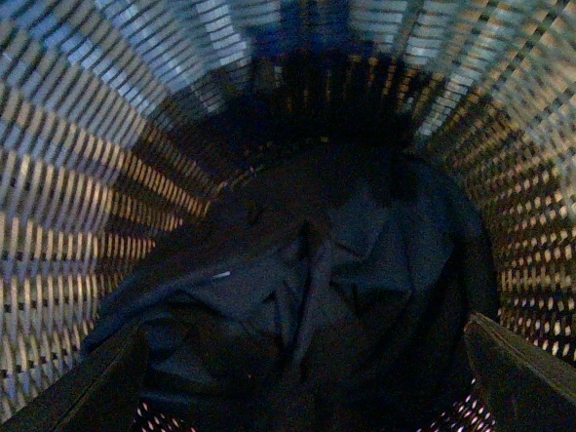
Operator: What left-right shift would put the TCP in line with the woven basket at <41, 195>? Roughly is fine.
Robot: The TCP must translate sideways to align with the woven basket at <41, 195>, by 161 mm left.
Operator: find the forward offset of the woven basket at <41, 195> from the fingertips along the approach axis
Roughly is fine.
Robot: Depth-wise, along the approach, the woven basket at <41, 195> lies in front of the fingers by 167 mm.
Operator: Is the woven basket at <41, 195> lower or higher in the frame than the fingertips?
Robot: In the frame, the woven basket at <41, 195> appears higher than the fingertips.
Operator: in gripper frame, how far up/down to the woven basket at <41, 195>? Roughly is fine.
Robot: The up/down offset of the woven basket at <41, 195> from the tool axis, in the gripper frame, is 37 mm down.
